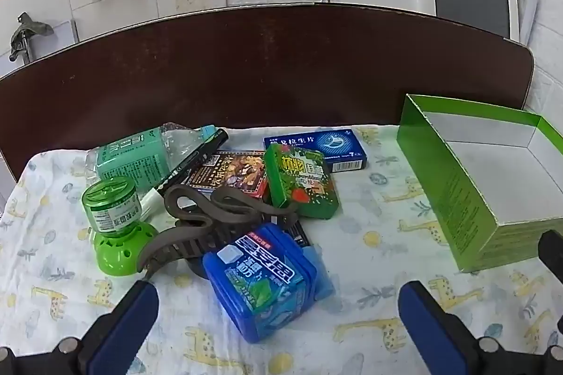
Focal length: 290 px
Identify the one closer to the camera: the green-rimmed box or the blue carton at 261,276.
1) the blue carton
2) the green-rimmed box
1
Width across the blue carton at 261,276, please.
1) 2.2 inches
2) 0.9 inches
3) 1.4 inches
4) 3.5 inches
1
